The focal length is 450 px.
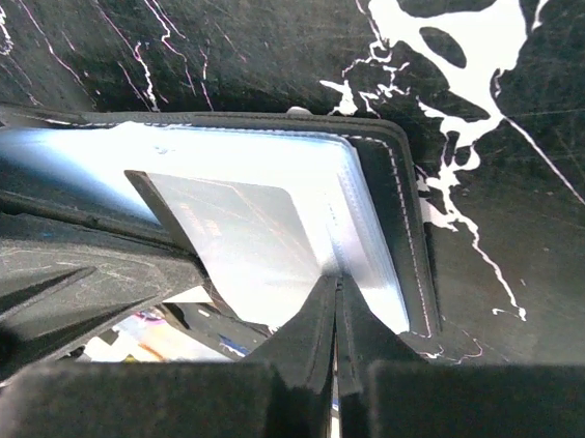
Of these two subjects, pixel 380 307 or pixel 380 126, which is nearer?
pixel 380 126

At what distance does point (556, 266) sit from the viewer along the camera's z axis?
0.10 m

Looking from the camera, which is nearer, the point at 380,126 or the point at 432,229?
the point at 380,126

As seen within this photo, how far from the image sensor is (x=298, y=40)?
0.315 feet

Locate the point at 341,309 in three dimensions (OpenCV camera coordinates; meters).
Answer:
(0.012, 0.022, 0.110)

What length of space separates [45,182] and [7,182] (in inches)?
0.44

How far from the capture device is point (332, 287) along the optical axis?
12.9 cm

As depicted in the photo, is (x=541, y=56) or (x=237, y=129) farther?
(x=237, y=129)

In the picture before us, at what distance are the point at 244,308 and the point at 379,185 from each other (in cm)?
9.9

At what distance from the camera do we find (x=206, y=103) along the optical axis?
0.439 ft

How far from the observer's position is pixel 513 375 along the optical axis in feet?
0.10

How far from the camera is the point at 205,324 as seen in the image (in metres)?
0.41

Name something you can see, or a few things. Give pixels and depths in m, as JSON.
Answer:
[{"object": "pale credit card", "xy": [249, 230], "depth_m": 0.142}]

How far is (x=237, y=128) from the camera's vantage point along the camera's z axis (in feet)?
0.40

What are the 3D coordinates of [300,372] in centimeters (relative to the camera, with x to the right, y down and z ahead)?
(0.1, 2.5, 7.3)

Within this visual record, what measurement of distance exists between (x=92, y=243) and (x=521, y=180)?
0.416ft

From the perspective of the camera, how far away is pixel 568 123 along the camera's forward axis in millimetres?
74

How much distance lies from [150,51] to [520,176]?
0.10 meters
